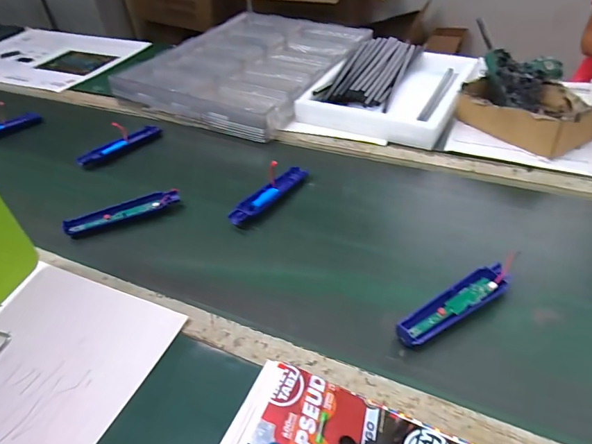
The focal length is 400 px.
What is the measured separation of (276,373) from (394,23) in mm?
2161

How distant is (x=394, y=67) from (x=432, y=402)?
2.437 ft

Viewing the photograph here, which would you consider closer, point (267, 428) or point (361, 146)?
point (267, 428)

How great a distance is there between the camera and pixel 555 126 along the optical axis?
2.109 ft

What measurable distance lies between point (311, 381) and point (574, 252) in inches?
20.52

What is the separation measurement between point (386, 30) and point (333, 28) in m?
1.057

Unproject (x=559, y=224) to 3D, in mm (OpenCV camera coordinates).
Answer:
(431, 4, 652)

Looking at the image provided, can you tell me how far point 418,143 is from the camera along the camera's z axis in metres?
0.736

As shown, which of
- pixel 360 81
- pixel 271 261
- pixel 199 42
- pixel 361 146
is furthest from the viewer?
pixel 199 42

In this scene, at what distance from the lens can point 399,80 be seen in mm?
884

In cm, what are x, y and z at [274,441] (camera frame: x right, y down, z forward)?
(-2.0, 20.0, 36.7)

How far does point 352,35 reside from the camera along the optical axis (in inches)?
43.93

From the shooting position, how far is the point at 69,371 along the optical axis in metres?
0.450

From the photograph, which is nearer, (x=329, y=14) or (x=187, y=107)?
(x=187, y=107)

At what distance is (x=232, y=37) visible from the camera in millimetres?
1204

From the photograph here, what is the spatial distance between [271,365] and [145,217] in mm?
358

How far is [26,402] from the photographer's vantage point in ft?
1.381

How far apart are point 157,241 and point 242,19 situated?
0.893 metres

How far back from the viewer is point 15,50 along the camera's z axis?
133.9cm

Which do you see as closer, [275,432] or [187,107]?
[275,432]

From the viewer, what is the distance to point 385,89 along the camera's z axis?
0.850 m

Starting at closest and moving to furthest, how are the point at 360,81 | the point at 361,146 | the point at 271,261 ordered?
the point at 271,261, the point at 361,146, the point at 360,81

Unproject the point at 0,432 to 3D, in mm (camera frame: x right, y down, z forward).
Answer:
(-290, 207, 398)
